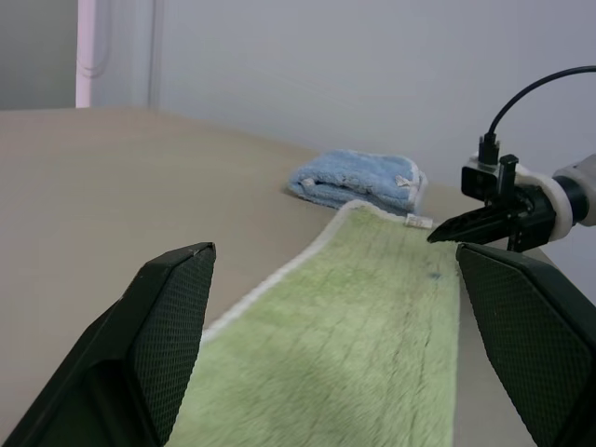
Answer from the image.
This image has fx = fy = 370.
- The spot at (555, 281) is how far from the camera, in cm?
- About 7.0 cm
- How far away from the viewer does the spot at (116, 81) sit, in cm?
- About 76.9 cm
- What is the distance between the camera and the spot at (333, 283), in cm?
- About 25.2 cm
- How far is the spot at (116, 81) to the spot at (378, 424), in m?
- About 0.844 m
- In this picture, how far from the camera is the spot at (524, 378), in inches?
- About 2.9 in
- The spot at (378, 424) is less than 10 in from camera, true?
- Yep
